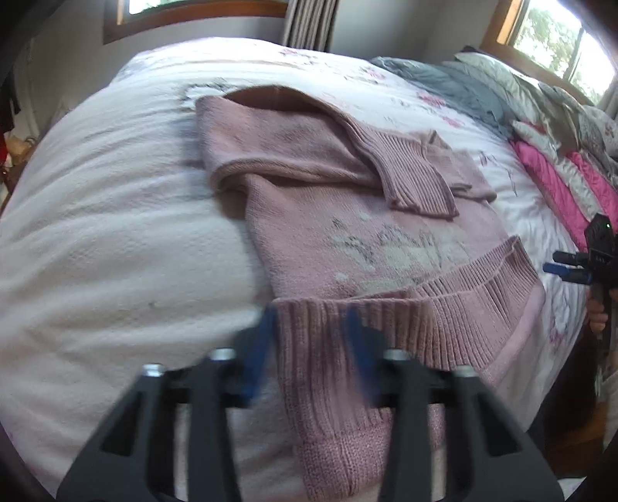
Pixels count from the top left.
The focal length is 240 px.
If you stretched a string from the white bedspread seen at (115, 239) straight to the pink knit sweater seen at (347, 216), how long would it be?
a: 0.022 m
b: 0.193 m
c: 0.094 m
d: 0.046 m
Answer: b: 0.193 m
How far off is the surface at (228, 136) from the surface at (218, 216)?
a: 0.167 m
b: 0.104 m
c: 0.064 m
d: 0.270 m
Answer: b: 0.104 m
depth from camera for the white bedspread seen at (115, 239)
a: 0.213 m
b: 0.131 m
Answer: b: 0.131 m
